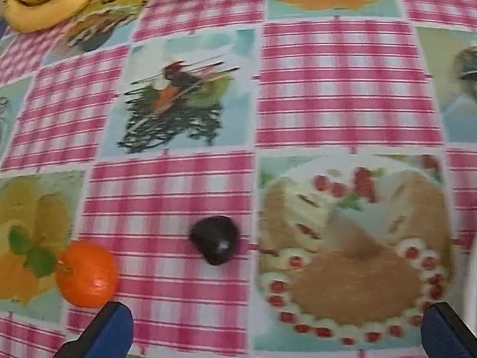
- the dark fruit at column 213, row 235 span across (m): 0.024
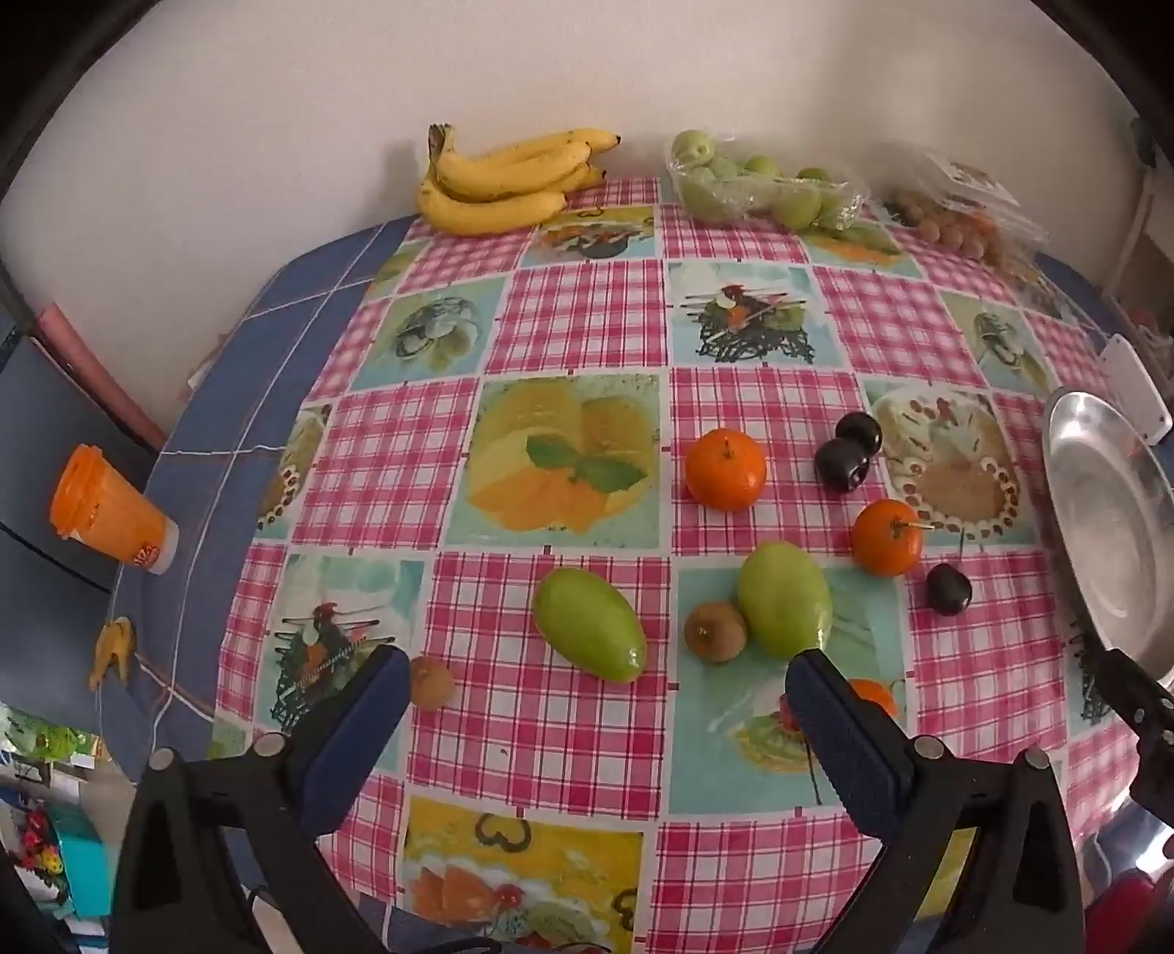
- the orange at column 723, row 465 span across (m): 0.038
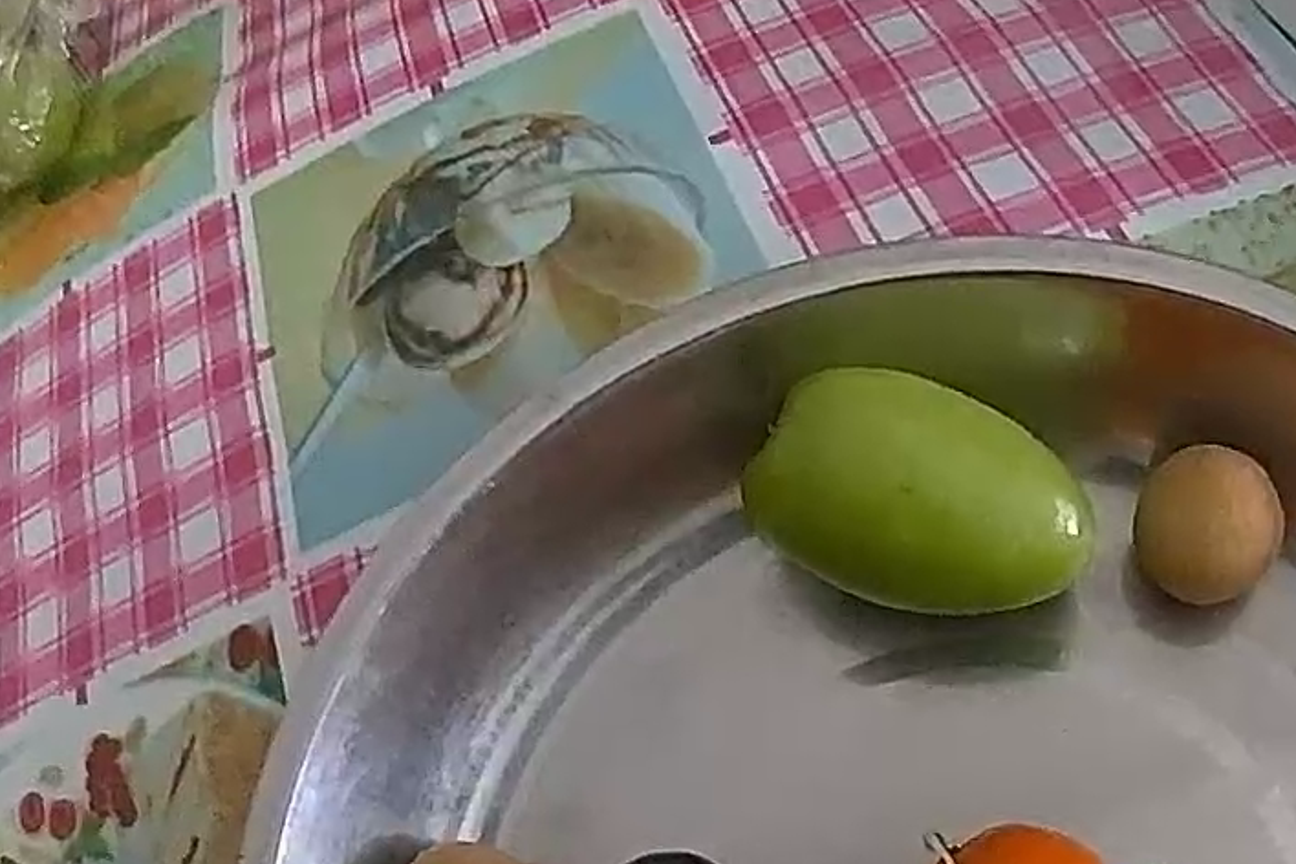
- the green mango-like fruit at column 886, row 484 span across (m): 0.035
